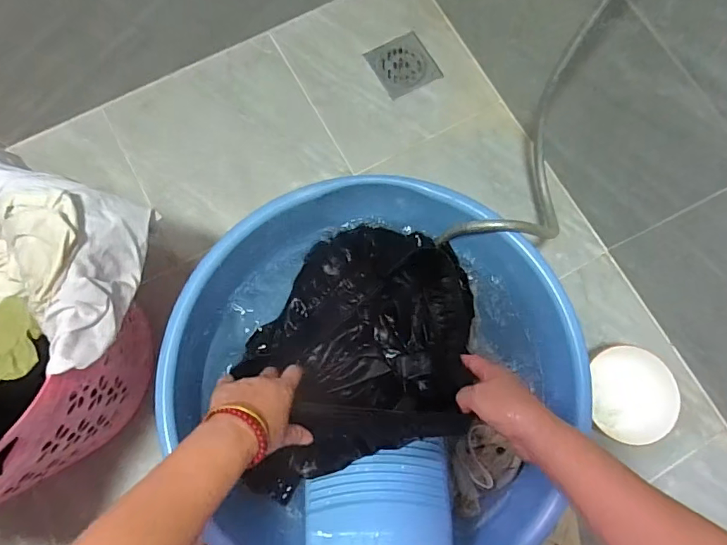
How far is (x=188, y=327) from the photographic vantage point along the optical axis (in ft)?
1.822

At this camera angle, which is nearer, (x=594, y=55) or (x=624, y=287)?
(x=594, y=55)

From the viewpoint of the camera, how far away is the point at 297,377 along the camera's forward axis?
1.647 ft

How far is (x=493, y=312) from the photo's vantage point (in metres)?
0.661

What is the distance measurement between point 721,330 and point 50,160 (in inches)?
40.61

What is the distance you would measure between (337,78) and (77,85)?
41.3cm

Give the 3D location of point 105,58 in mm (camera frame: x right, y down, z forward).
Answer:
(-393, -325, 724)

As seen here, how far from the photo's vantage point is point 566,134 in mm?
693

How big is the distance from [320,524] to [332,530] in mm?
13

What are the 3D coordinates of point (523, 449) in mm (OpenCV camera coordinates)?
(133, 147, 396)

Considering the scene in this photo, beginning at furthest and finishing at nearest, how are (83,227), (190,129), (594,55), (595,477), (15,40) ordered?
(190,129) → (15,40) → (594,55) → (83,227) → (595,477)

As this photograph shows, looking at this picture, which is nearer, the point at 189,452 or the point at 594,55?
the point at 189,452

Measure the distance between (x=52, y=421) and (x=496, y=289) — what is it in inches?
20.69

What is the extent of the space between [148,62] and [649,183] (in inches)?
30.73

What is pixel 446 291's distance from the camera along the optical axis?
0.605m

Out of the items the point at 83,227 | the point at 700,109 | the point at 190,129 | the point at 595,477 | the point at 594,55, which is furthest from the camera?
the point at 190,129

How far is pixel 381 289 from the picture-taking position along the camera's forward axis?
2.027 feet

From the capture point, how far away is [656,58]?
51.5 cm

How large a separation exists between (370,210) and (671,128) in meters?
0.372

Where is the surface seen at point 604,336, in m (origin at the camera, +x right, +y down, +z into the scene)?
(0.362, 0.097, 0.716)

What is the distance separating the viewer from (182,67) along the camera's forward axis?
2.705 feet

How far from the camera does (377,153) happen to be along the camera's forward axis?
78.7 cm

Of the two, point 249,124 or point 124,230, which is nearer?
point 124,230
